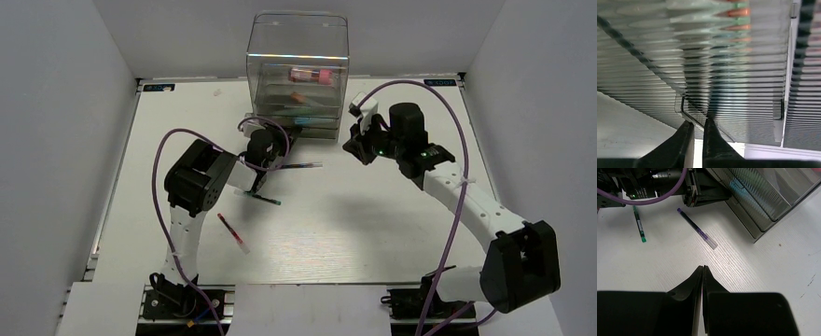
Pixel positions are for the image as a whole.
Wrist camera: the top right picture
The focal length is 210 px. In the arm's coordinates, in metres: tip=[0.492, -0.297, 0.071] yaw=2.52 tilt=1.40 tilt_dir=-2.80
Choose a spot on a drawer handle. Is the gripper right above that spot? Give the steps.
Drawer handle: pixel (688, 115)
Going straight down, the gripper lands at: (699, 123)
Error right in the image ~ -0.021 m
Error up in the image ~ 0.006 m
Image right, in the arm's axes = (cos(yaw), sin(yaw)) = (cos(2.52), sin(2.52)) = (-0.813, 0.582)
Image up, in the arm's axes = (-sin(yaw), cos(yaw)) = (-0.582, -0.813)
Move = error right * image right + error up * image up = -0.021 * (-0.813, 0.582) + 0.006 * (-0.582, -0.813) = (0.014, -0.017) m
Goal = tip + move = (0.492, -0.297) + (0.014, -0.017) = (0.506, -0.314) m
Distance to move = sqrt(0.014**2 + (-0.017)**2) = 0.022 m
Lined up (within 0.02 m)? 0.022 >= 0.02, so no
